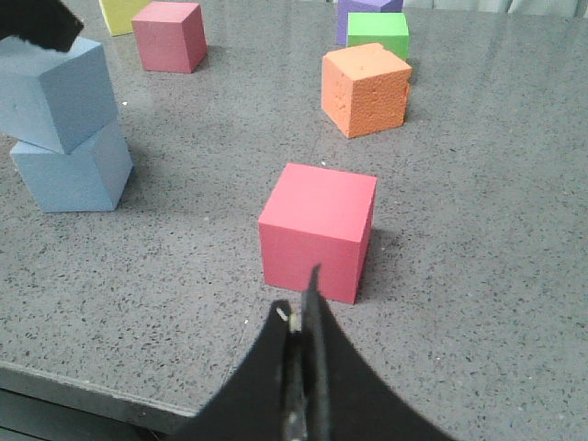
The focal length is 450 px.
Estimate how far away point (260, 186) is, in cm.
38.2
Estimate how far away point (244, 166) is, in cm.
40.3
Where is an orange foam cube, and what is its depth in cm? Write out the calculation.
Position in the image: (366, 87)
Endpoints: (366, 44), (366, 133)
Size in pixels = 133 - 44 = 89 px
True size ≈ 8.6 cm
Distance = focal length * true size / size in pixels = 450 * 8.6 / 89 = 43.5 cm
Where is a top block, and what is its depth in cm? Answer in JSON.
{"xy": [58, 101], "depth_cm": 30.7}
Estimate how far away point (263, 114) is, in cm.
46.6
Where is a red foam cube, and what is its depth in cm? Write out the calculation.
Position in the image: (315, 220)
Endpoints: (300, 291), (326, 169)
Size in pixels = sqrt((326 - 300)^2 + (291 - 169)^2) = 125 px
True size ≈ 8.1 cm
Distance = focal length * true size / size in pixels = 450 * 8.1 / 125 = 29.2 cm
